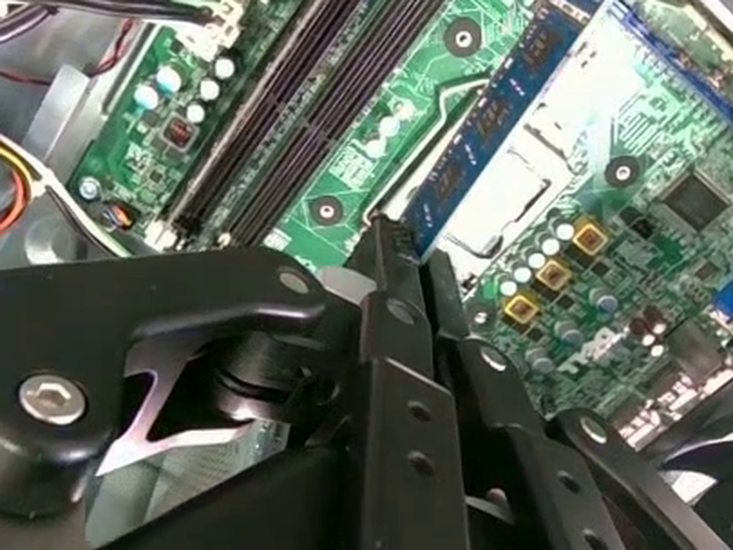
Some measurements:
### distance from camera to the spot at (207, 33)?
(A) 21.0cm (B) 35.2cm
(A)

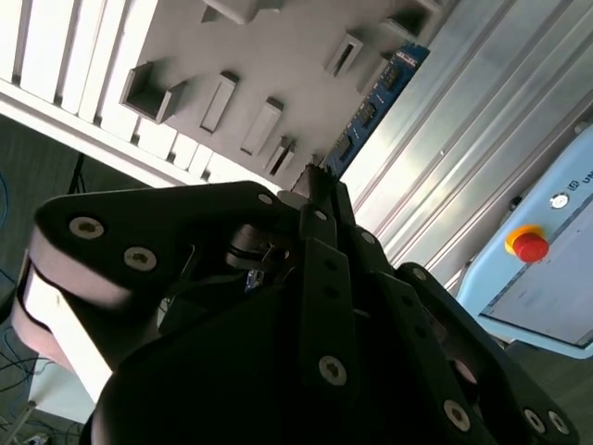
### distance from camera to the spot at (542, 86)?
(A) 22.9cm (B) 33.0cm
(B)

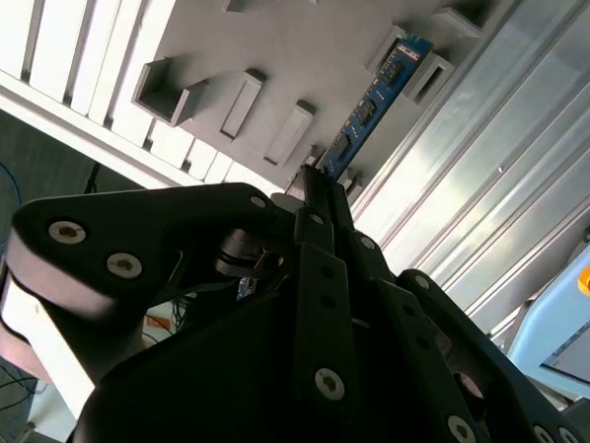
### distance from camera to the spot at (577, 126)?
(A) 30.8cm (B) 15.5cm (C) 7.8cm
(A)

